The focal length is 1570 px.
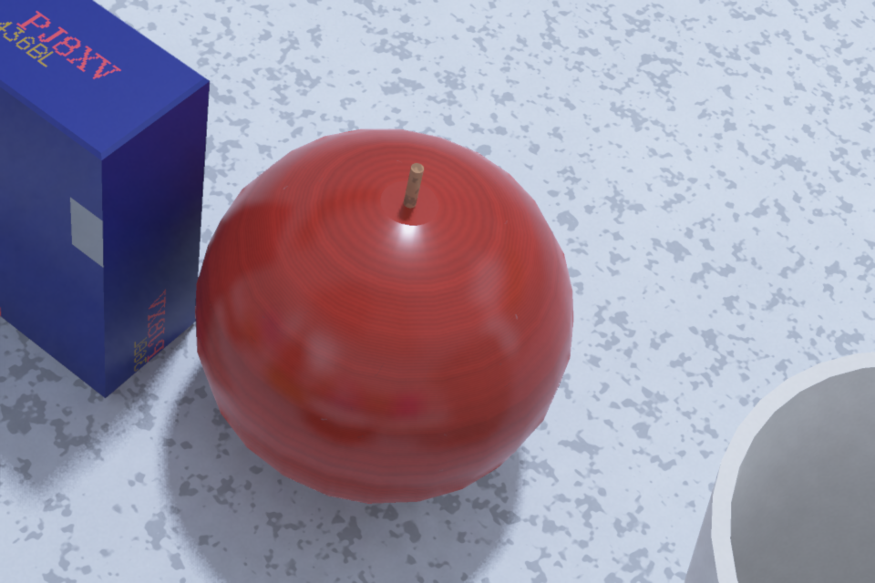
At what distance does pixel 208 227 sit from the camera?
1.269 ft

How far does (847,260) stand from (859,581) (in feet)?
0.408

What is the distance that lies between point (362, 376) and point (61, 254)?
2.86 inches

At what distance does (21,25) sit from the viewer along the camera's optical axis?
306 mm

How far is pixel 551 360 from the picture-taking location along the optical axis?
314 mm

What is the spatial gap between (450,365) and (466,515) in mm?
63

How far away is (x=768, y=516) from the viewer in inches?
11.48

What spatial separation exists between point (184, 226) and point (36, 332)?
4.8 centimetres

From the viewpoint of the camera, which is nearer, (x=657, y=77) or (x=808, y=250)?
(x=808, y=250)

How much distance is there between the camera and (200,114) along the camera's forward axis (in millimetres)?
311

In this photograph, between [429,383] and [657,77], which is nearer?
[429,383]

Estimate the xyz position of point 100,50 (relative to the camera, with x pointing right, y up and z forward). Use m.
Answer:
(-0.065, 0.047, 0.305)

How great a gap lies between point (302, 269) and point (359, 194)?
19 mm

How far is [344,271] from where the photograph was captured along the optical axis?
29.6 cm

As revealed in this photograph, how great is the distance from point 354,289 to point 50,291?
0.079 metres

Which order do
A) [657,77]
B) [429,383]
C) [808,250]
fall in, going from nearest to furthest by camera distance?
[429,383] → [808,250] → [657,77]

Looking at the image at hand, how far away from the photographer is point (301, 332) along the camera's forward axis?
0.296 m

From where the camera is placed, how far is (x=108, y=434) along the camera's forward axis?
1.138 ft

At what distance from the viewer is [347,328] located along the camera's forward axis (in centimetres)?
29.4

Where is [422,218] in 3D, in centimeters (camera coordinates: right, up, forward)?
(-0.3, 1.4, 30.2)

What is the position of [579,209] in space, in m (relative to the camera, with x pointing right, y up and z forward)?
(0.037, 0.021, 0.410)

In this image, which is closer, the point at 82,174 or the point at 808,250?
the point at 82,174

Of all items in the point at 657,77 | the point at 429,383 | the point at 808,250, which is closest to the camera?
the point at 429,383
